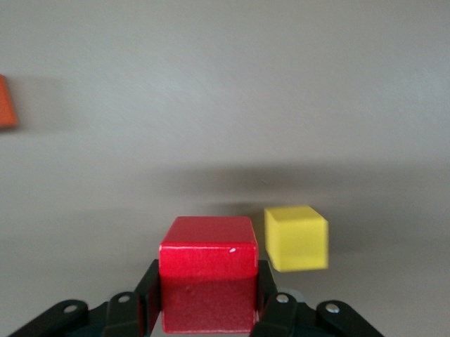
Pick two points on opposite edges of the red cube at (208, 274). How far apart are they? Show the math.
Physical span ~ 5.1 cm
Edges: (159, 274), (256, 274)
Apparent span = 256 - 159 = 97 px
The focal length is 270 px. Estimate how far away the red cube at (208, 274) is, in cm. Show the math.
Distance = focal length * physical span / apparent span = 270 * 5.1 / 97 = 14.2 cm
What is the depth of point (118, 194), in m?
0.290
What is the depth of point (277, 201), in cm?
29.9
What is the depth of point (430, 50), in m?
0.281
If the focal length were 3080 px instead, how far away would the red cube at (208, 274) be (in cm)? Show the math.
Distance = focal length * physical span / apparent span = 3080 * 5.1 / 97 = 161.9 cm
